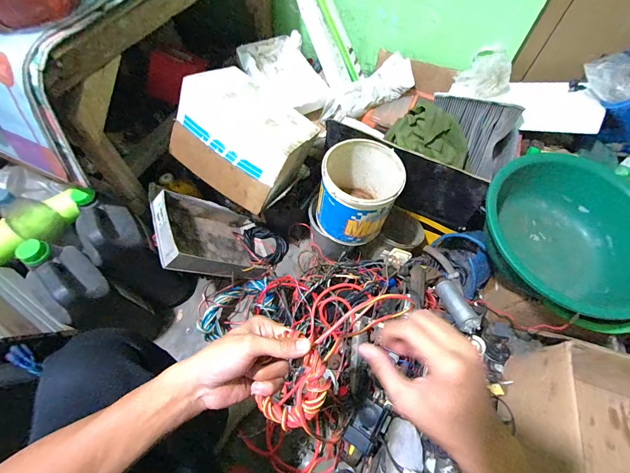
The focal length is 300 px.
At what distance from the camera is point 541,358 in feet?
2.158

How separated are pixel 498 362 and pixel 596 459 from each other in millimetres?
269

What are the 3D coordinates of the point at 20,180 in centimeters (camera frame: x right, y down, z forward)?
(-77.8, -14.7, 80.0)

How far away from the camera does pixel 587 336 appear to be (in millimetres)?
802

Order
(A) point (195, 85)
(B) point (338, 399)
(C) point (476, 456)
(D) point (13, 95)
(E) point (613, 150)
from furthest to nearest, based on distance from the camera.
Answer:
(E) point (613, 150), (B) point (338, 399), (A) point (195, 85), (D) point (13, 95), (C) point (476, 456)

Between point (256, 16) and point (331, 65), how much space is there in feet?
0.925

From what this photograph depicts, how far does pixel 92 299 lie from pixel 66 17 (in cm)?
50.0

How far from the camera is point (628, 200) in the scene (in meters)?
0.659

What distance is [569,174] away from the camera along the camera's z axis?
28.52 inches

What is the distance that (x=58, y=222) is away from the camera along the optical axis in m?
0.699

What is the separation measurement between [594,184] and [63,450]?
1025mm

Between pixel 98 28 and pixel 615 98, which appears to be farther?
pixel 615 98

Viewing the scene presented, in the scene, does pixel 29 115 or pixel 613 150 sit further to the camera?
pixel 613 150

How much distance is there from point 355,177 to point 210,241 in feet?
1.432

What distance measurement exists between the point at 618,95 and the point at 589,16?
0.216 meters

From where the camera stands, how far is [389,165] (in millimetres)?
741

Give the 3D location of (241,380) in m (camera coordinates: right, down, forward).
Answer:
(-0.077, 0.150, 0.315)

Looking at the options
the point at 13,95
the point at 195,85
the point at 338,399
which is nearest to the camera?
the point at 13,95

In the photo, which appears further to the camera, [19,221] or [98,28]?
[19,221]

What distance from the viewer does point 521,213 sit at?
76.2 centimetres

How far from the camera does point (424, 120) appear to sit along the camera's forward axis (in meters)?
0.739

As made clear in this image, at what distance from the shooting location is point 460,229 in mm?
828

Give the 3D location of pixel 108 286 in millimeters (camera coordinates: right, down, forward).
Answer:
(-444, 108, 651)
